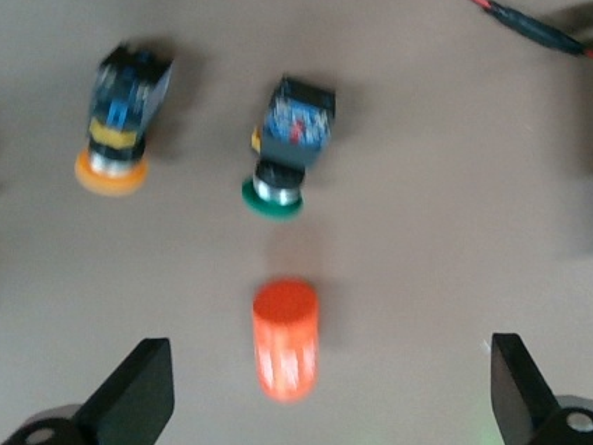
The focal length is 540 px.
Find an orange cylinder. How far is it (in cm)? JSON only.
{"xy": [284, 339], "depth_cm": 36.4}
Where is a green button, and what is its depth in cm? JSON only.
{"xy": [288, 150], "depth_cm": 30.1}
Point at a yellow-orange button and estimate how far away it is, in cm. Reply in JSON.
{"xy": [122, 128], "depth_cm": 28.4}
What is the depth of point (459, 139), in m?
0.331
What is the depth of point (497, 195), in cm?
35.4
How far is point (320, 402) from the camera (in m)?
0.482
